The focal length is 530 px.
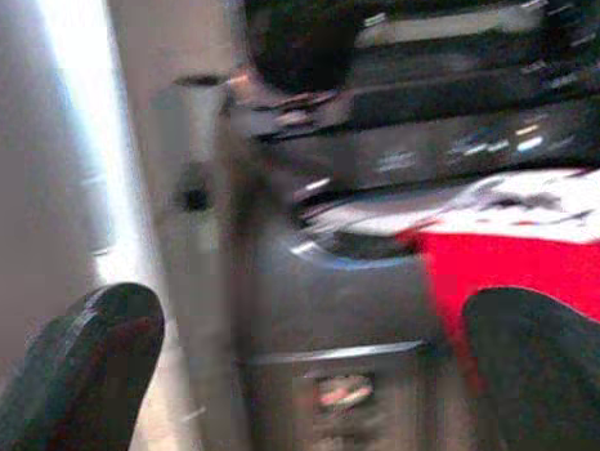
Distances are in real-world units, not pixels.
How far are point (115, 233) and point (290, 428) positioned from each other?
17.5 centimetres

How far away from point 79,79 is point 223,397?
0.197 m

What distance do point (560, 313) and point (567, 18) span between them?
2.206 ft

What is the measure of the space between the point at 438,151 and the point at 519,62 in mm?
139

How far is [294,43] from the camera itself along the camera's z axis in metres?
0.573

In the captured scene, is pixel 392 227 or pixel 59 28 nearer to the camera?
pixel 59 28

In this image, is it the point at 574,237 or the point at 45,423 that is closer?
the point at 45,423

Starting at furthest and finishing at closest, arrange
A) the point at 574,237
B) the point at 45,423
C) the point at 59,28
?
the point at 574,237 > the point at 59,28 > the point at 45,423

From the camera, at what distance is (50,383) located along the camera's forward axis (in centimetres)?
6.3

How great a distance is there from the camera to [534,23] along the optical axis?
638 millimetres

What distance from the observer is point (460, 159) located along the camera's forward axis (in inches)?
26.23

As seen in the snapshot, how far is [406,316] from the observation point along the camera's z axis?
0.309 meters

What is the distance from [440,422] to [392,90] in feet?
1.323

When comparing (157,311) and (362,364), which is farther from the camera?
(362,364)

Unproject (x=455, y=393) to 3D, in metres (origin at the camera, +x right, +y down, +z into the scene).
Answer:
(0.097, 0.105, 0.327)

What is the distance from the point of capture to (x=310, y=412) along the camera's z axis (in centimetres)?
32.4

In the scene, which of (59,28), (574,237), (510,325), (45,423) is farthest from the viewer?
(574,237)

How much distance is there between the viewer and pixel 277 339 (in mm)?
309

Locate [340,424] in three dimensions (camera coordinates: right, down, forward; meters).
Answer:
(0.026, 0.126, 0.328)

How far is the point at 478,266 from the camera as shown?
30.3cm

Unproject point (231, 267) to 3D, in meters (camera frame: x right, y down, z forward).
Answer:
(-0.041, 0.025, 0.308)

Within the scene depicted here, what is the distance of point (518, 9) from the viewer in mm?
627
